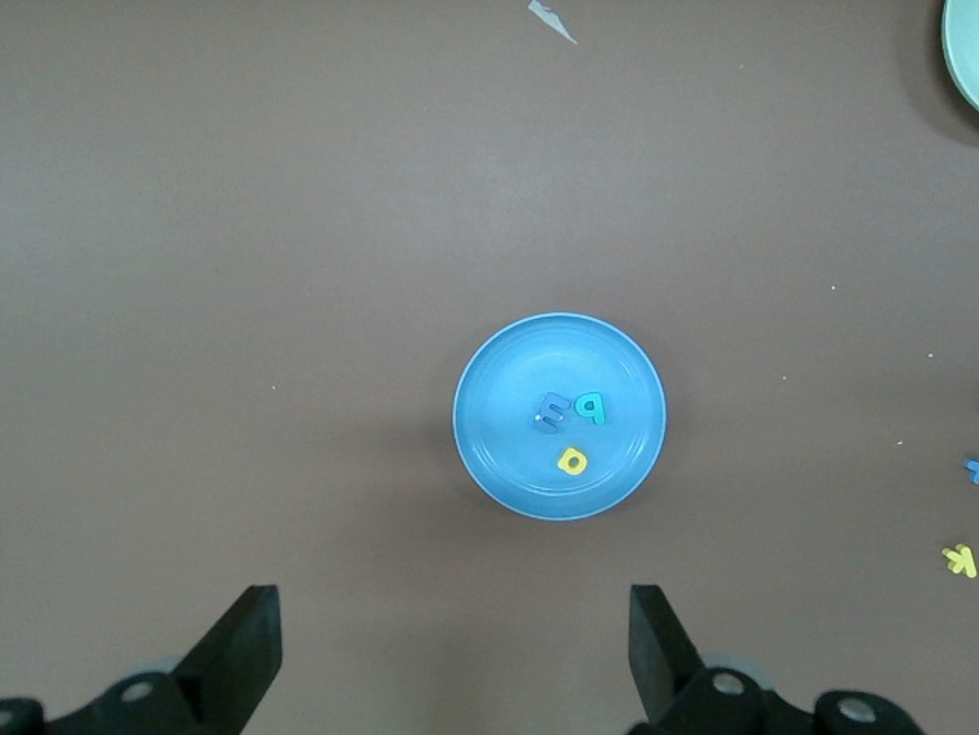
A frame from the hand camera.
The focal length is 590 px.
the blue plate @ [559, 414] width, estimated	196 mm
